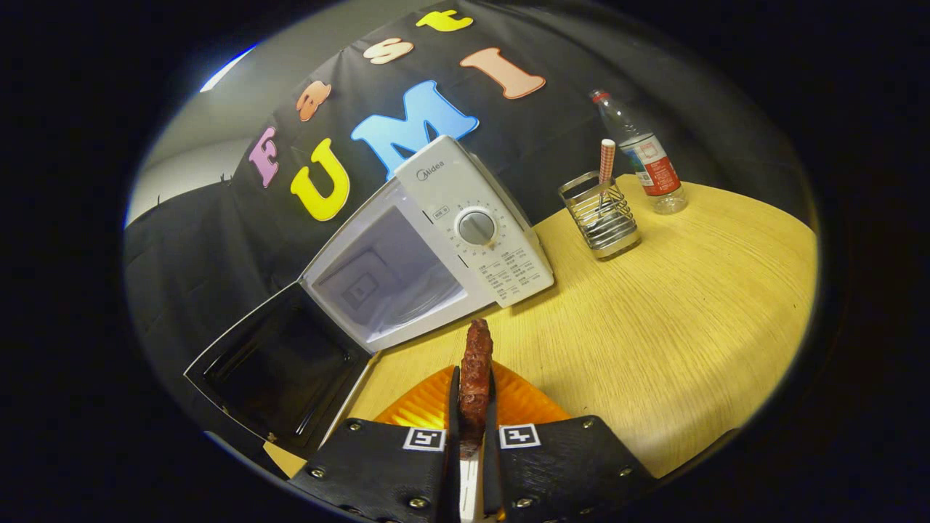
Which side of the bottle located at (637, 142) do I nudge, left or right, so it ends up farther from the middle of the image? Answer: left
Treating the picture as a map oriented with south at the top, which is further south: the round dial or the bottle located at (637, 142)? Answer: the bottle
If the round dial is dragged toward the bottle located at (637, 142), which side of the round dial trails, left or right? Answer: left
